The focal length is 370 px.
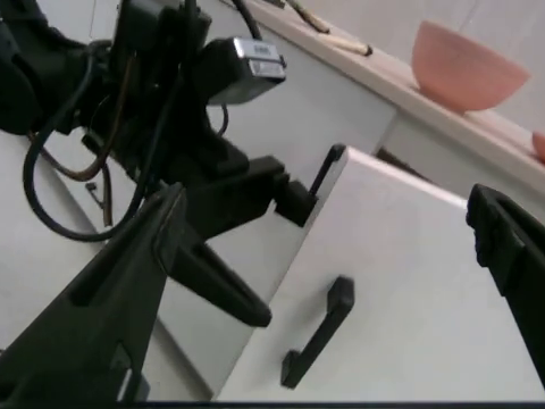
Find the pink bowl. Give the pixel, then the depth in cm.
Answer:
[469,67], 37.6 cm

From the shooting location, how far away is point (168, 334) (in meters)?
0.911

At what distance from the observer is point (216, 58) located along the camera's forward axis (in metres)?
0.209

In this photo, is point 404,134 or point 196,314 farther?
point 196,314

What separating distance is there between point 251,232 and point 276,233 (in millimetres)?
55

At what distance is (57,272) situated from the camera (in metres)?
0.962

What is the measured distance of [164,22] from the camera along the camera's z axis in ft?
0.739

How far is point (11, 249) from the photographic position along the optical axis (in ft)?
3.215

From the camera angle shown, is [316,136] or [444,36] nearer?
[444,36]

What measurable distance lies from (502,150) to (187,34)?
285 millimetres

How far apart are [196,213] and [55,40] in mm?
150

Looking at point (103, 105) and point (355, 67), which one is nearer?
point (103, 105)

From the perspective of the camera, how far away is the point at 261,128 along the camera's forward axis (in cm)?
55.3

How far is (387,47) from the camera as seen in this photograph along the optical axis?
0.996 meters

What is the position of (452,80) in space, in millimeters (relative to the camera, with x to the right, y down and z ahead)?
(198, -137, 392)

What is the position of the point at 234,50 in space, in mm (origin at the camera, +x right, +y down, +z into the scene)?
(-21, -83, 202)

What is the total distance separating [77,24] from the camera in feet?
3.206

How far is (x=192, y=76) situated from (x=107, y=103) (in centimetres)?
7.2

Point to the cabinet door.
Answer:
(420, 297)
